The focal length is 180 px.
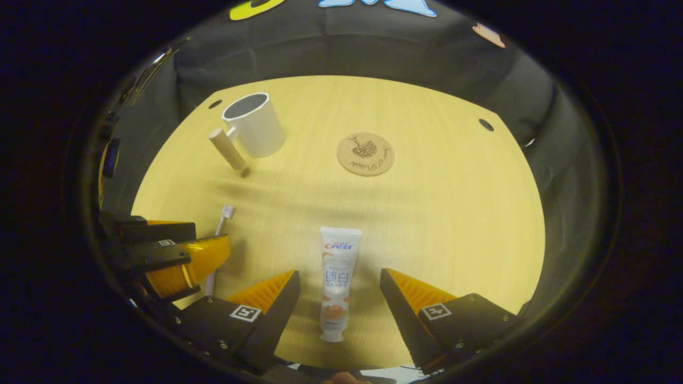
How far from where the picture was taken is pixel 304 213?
8.80 inches

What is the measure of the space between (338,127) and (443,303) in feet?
1.05

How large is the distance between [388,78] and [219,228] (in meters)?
0.66

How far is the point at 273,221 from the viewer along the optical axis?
0.22 m

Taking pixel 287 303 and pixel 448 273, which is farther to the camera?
pixel 448 273

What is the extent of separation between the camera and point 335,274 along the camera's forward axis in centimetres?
16.3

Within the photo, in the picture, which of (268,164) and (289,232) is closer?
(289,232)

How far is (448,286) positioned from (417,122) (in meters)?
0.35

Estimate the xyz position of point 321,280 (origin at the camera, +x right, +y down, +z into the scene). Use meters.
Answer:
(-0.025, 0.116, 0.185)

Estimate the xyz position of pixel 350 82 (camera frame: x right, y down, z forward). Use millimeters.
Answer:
(26, -382, 401)

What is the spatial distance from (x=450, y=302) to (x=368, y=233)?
14.8 cm

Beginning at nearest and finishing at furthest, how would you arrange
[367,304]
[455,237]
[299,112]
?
[367,304]
[455,237]
[299,112]

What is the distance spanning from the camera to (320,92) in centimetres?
37.0

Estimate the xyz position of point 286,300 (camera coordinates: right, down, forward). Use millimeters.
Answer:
(-42, 89, 103)

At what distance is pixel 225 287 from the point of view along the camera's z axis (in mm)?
173

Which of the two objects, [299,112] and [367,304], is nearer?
[367,304]

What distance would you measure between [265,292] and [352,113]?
359 mm

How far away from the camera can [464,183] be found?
0.789 feet

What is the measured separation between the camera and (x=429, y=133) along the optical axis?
0.29 meters

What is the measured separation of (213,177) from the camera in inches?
9.96

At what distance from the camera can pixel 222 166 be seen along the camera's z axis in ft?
0.86

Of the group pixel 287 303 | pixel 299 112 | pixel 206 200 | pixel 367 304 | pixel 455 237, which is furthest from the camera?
pixel 299 112

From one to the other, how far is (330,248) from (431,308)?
0.13 metres
